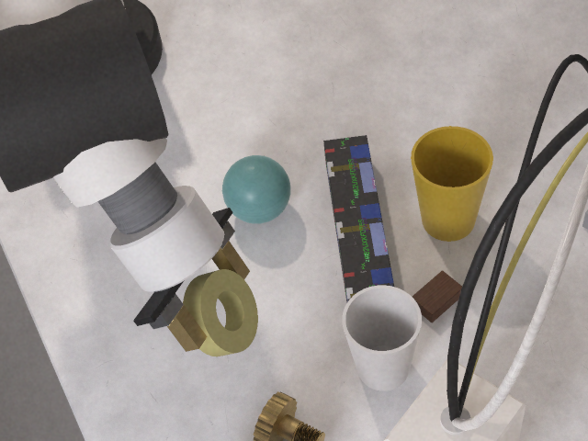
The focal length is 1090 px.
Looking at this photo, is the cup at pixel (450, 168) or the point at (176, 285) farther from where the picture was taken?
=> cup at pixel (450, 168)
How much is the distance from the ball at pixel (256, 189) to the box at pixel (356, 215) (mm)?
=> 98
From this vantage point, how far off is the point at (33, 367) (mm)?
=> 1907
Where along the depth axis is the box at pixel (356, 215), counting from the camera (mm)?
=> 1029
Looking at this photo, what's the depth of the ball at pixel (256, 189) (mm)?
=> 1027
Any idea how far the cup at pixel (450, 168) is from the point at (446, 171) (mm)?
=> 5
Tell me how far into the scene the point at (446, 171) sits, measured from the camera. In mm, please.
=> 1044
